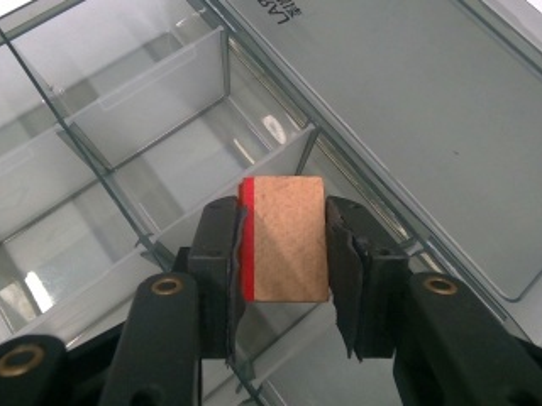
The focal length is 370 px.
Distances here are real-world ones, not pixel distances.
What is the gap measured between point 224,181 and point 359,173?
0.183 feet

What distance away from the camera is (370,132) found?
16.0 centimetres

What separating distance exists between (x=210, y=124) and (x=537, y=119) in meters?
0.146

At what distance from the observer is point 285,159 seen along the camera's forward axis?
4.91 inches

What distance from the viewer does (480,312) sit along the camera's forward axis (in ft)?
0.207

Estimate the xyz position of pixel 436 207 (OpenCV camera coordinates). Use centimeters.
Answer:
(6.6, 0.2, 15.3)

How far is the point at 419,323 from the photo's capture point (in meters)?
0.064

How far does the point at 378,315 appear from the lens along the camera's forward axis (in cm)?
7.4

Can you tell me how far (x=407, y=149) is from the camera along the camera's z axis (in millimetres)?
160

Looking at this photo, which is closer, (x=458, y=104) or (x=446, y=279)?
(x=446, y=279)

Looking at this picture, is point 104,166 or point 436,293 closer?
point 436,293

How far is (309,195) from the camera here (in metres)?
0.088

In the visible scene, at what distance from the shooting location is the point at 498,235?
151mm

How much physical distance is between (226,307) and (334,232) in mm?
30

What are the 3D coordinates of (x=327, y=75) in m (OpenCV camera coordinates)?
(0.025, -0.057, 0.165)

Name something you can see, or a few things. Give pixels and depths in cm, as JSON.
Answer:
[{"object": "red-edged wooden block", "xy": [283, 239], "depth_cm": 8.6}]

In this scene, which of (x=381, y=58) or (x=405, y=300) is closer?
(x=405, y=300)
